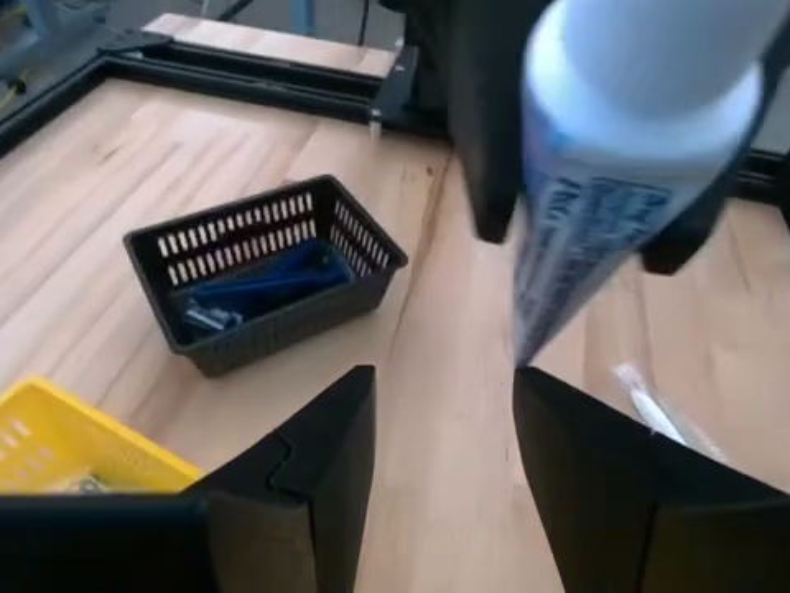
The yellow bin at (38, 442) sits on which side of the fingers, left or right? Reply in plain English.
Pretty sure it's left.
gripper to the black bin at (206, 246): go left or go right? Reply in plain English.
Left.
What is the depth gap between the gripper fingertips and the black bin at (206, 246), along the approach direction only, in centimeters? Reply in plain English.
Around 27.1 cm to go.
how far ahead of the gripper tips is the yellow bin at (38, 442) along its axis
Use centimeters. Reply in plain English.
13.6 cm more.
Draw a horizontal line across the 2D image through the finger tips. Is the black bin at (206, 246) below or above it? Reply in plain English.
In the 2D image, the black bin at (206, 246) is above the finger tips.
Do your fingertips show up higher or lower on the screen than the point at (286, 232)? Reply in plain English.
The fingertips are lower in the photo.
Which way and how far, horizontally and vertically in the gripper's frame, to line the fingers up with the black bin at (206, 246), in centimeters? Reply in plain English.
Shift 14.8 cm to the left and 3.6 cm down.
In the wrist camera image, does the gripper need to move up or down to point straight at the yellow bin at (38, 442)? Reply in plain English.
Direction: down.
